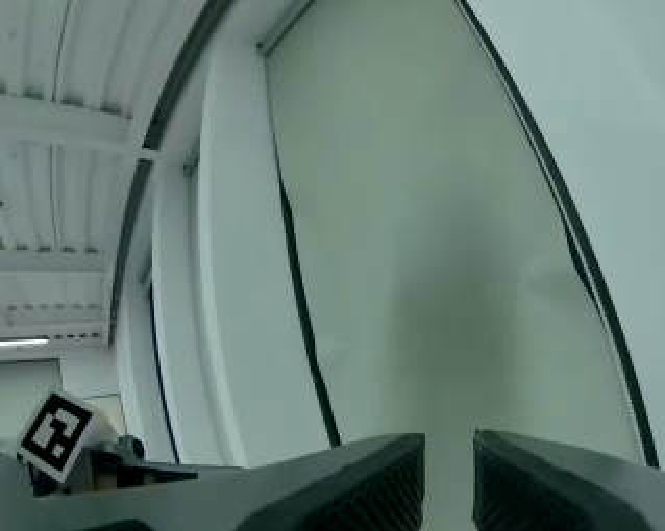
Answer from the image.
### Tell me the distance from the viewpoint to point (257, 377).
It's roughly 79.8 cm from the lens.

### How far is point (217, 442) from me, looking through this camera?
I'd say 145.0 cm.

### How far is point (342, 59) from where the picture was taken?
Around 89.2 cm.

